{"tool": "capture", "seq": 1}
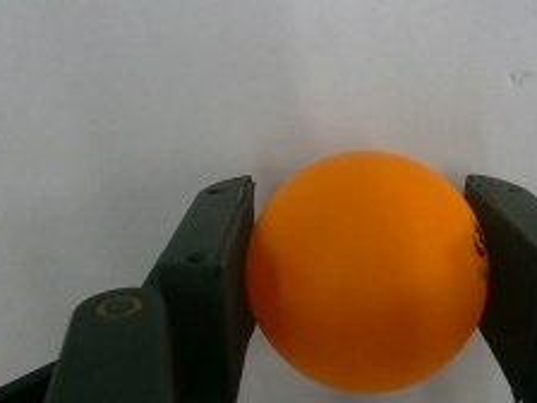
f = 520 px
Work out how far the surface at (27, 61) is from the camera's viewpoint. about 111 millimeters
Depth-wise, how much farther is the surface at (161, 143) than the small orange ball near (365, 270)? about 35 millimeters
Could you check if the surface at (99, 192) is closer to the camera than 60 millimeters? no
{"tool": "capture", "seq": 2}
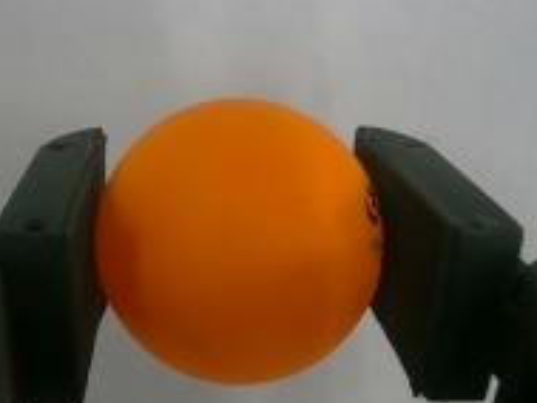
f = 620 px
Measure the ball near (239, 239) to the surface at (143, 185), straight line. about 16 millimeters
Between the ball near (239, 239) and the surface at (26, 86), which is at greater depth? the surface at (26, 86)
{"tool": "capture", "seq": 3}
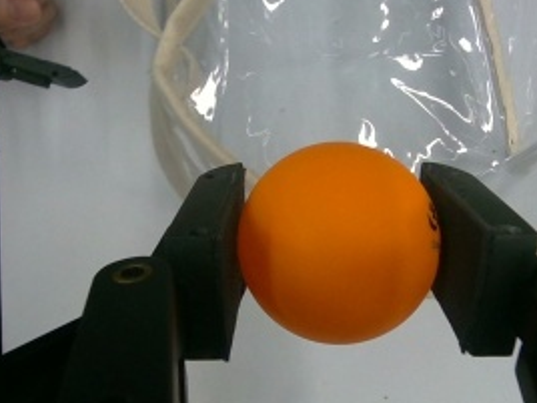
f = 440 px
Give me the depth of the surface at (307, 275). about 85 millimeters
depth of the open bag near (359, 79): about 332 millimeters
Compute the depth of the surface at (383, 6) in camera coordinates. about 334 millimeters
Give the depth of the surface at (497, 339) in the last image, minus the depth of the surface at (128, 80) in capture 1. -32 millimeters
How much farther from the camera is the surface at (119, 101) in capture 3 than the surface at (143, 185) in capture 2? 270 millimeters
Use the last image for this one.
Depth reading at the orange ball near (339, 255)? about 84 millimeters
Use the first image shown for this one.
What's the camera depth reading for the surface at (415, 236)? about 76 millimeters
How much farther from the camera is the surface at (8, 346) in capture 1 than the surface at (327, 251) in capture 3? 31 millimeters
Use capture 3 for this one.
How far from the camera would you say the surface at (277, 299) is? about 89 millimeters
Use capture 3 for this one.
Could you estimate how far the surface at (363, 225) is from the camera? about 84 millimeters
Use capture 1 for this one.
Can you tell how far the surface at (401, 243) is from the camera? about 76 millimeters
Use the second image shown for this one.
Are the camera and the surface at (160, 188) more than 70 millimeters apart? yes
